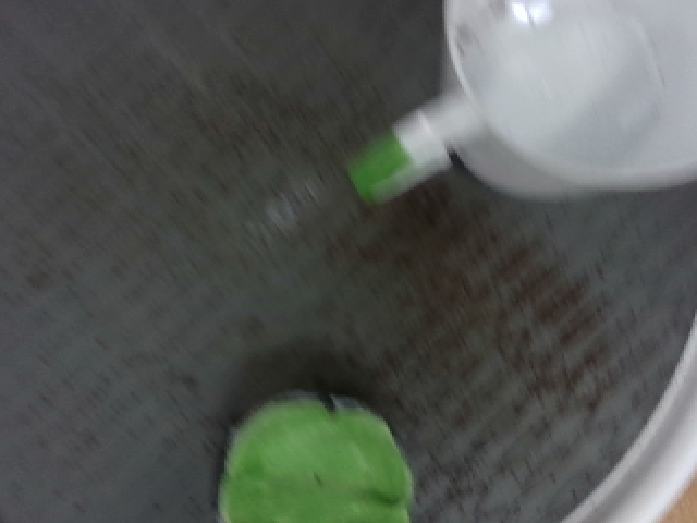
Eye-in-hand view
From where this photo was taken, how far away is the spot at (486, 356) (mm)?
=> 213 mm
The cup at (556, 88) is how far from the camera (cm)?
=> 20.3 cm
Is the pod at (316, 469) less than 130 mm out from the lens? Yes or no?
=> no
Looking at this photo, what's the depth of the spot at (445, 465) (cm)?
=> 21.2 cm
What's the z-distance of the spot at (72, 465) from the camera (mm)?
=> 214 mm
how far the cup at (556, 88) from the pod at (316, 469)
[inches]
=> 5.2 in
